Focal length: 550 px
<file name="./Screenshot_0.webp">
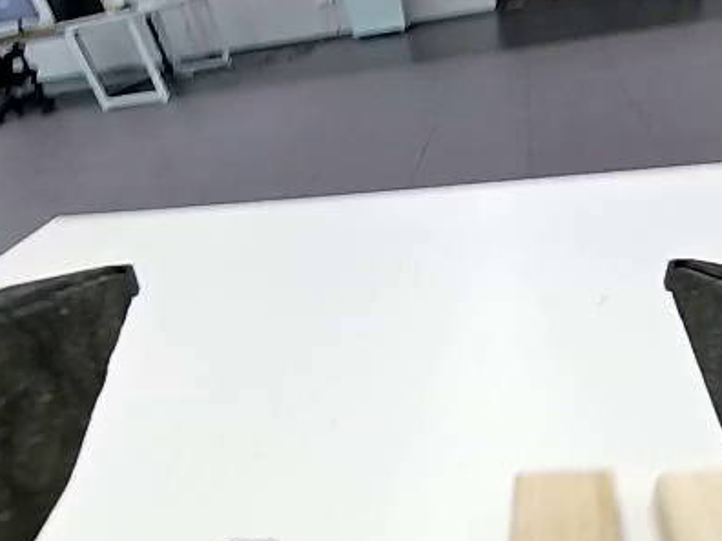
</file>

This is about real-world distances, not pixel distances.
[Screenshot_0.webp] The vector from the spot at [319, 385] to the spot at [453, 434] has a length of 97 millimeters.
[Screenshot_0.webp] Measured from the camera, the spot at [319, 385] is 343 millimeters away.
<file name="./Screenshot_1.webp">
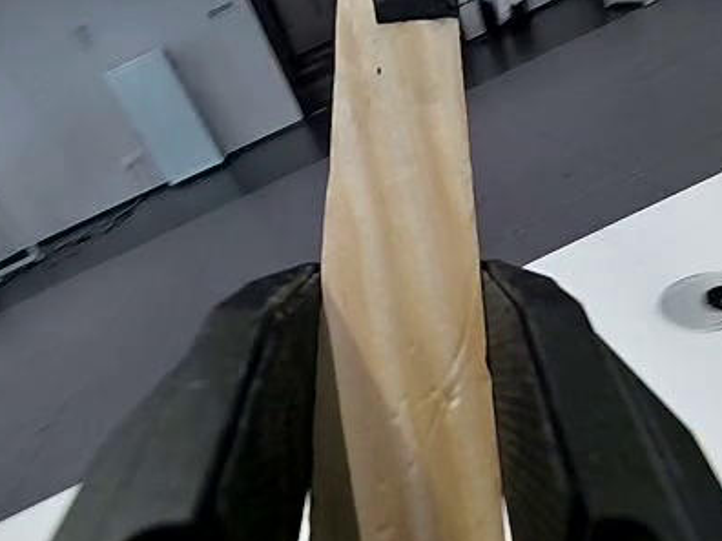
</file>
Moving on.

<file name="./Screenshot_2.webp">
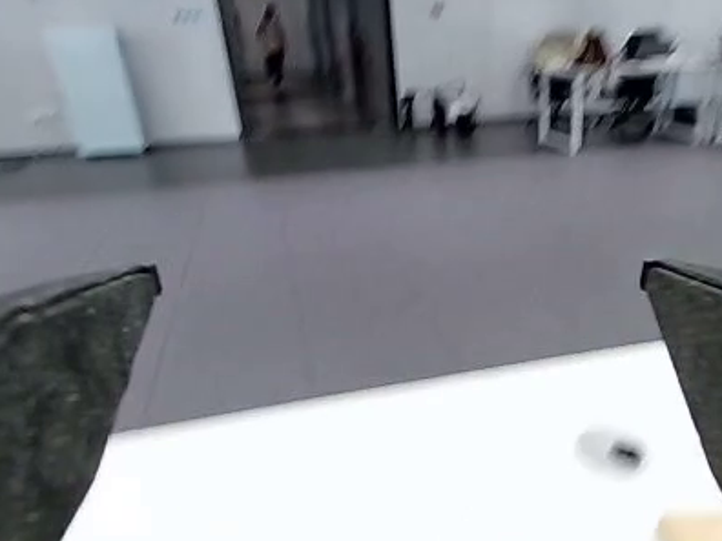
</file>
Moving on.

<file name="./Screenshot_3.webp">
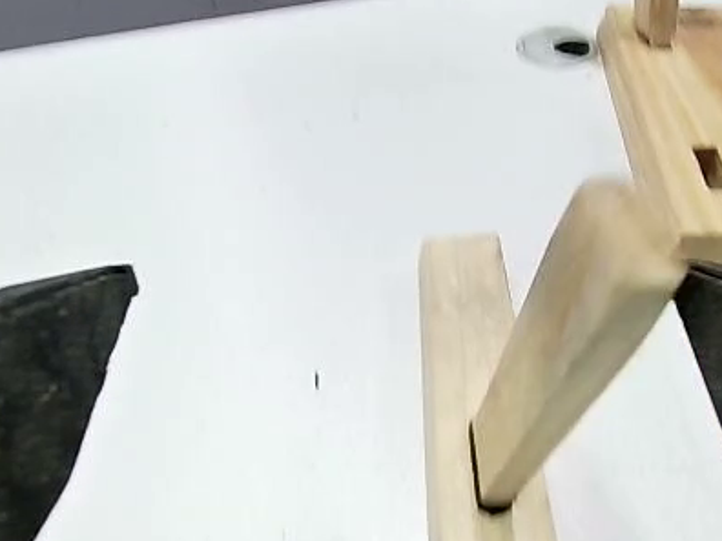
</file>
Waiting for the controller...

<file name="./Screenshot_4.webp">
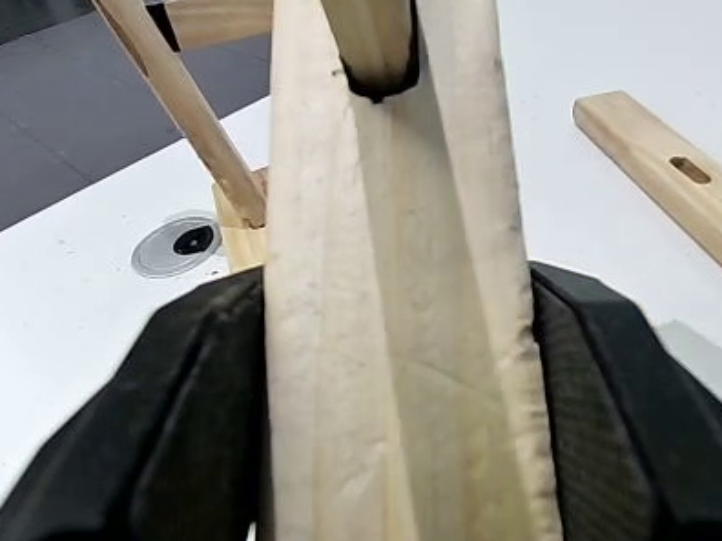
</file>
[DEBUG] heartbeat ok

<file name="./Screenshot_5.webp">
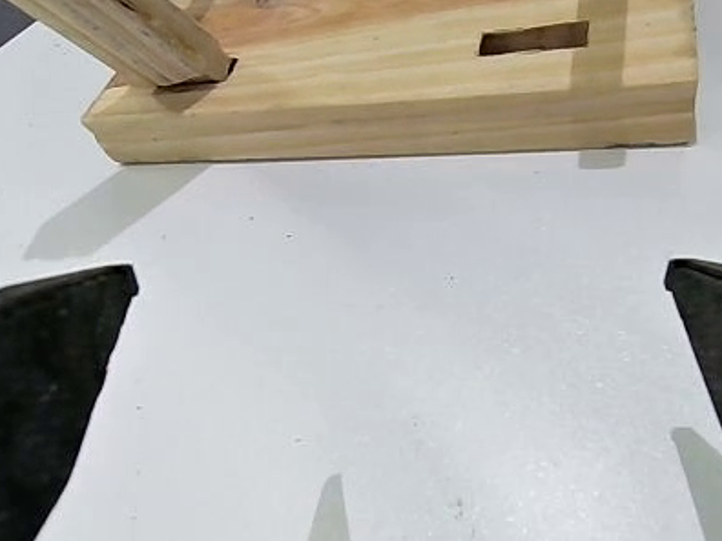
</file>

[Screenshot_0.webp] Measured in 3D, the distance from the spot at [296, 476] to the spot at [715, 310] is 243 millimeters.
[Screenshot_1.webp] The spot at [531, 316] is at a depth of 70 millimeters.
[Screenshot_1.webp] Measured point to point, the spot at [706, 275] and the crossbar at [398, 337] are 394 millimeters apart.
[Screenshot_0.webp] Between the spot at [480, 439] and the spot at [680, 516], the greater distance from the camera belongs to the spot at [480, 439].
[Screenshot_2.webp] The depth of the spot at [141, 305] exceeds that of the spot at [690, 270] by 21 millimeters.
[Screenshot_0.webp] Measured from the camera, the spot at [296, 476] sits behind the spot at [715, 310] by 207 millimeters.
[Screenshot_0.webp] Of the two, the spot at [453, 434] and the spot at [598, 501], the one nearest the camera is the spot at [598, 501].
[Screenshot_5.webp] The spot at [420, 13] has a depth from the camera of 214 millimeters.
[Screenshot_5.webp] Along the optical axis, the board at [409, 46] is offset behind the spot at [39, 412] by 124 millimeters.
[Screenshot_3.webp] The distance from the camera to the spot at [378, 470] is 209 millimeters.
